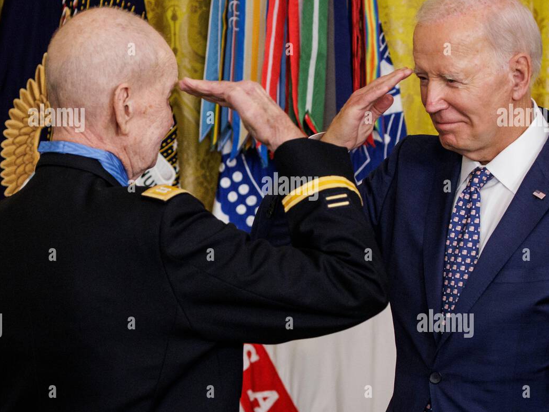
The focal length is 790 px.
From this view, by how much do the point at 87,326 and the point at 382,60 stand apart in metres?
2.25

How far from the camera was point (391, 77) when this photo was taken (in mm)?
1843

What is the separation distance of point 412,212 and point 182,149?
1.68 m

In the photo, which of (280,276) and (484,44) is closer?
(280,276)

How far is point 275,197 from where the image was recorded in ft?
6.16

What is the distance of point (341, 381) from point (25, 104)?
1684 millimetres

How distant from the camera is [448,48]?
1850mm

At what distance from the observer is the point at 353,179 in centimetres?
158

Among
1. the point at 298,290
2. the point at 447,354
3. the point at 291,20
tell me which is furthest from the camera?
the point at 291,20

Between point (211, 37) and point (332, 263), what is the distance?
205 cm

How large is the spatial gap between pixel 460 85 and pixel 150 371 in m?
1.00

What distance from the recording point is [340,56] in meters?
3.17

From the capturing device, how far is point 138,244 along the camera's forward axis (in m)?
1.35

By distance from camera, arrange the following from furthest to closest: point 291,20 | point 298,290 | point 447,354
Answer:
point 291,20
point 447,354
point 298,290

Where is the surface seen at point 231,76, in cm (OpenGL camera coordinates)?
(-17, 52, -318)

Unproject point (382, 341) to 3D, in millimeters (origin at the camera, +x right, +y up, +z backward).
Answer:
(441, -552, -3223)

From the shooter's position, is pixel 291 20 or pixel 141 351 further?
pixel 291 20

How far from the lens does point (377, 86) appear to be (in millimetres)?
1887

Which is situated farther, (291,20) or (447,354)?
(291,20)

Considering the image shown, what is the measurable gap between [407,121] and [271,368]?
123cm

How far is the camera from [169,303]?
135cm

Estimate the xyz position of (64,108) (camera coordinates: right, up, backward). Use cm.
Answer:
(-39, 18, -147)

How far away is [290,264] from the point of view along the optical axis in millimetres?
1353
